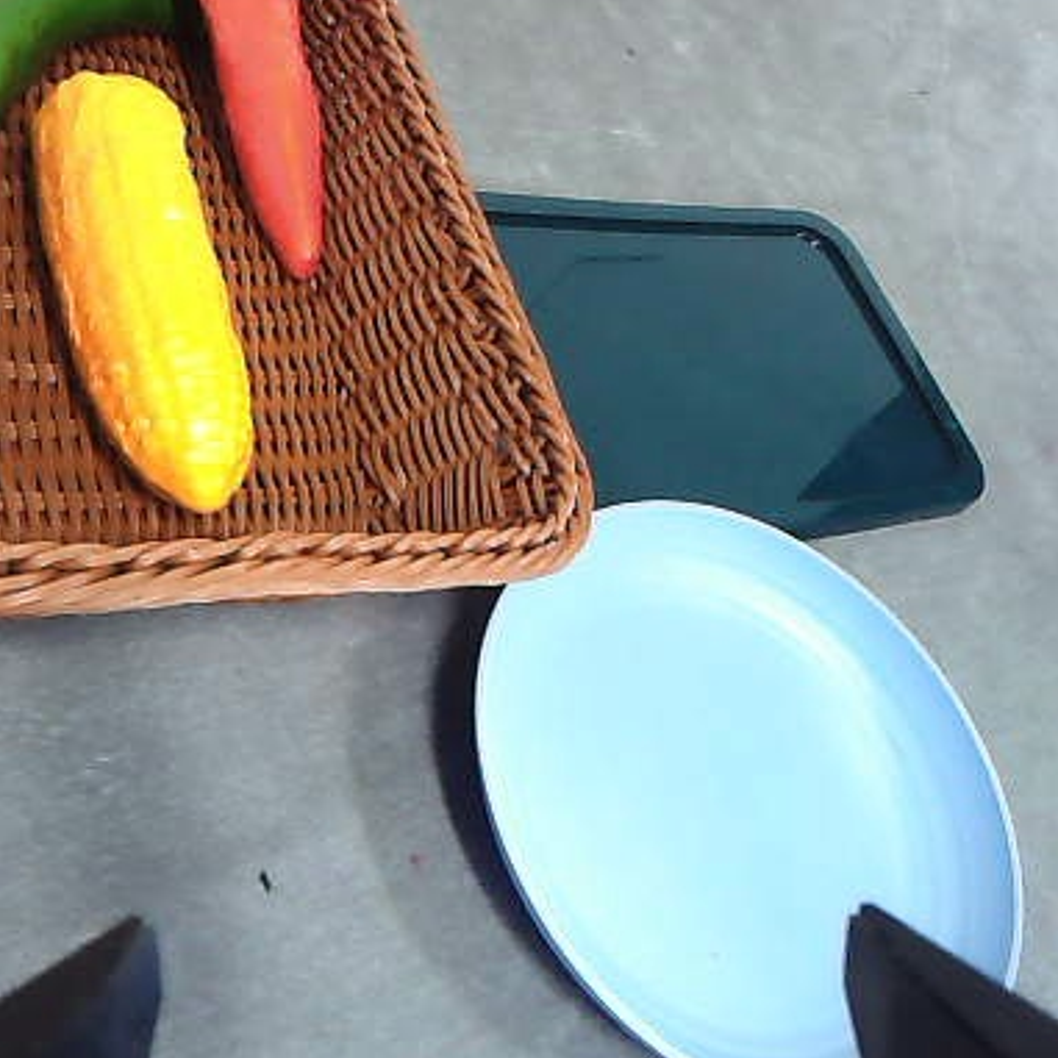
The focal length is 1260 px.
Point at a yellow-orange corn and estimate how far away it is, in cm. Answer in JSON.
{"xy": [126, 231], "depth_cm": 33.5}
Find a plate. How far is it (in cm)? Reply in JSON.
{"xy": [728, 753], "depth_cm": 41.9}
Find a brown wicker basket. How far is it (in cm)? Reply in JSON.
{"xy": [420, 462], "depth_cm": 38.5}
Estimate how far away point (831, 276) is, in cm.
59.2
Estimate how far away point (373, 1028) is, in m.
0.322
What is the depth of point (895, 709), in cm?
45.0
